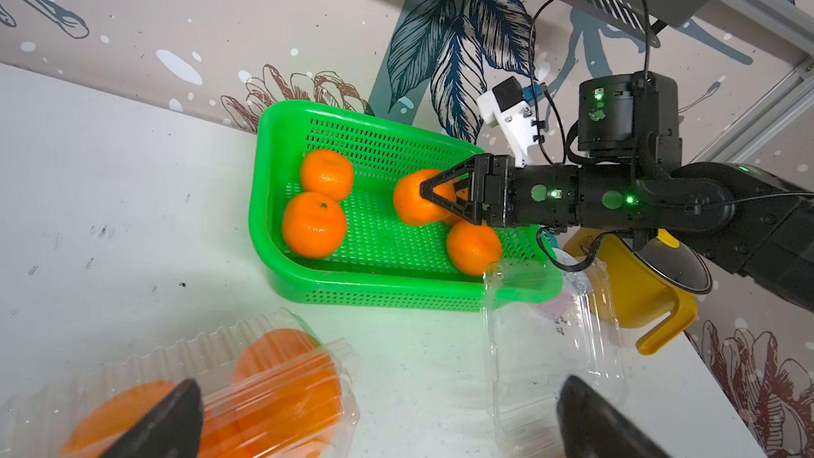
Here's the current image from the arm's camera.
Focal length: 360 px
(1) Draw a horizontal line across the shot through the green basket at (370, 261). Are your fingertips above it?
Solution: No
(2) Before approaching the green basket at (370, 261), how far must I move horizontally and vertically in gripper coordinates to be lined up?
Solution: 0.8 cm to the left, then 20.3 cm down
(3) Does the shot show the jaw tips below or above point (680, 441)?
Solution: Above
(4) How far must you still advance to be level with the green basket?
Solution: Roughly 31.7 cm
